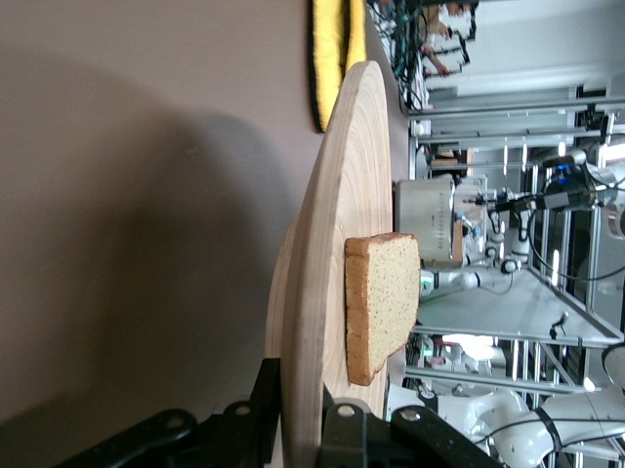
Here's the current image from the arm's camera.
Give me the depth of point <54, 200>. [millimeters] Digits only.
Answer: 139
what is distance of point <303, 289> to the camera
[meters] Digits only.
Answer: 0.11
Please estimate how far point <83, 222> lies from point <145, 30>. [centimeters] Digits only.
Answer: 10
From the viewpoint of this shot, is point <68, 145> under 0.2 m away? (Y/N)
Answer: Y
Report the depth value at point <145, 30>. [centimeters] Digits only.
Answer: 18
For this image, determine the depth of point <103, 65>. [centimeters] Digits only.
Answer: 16
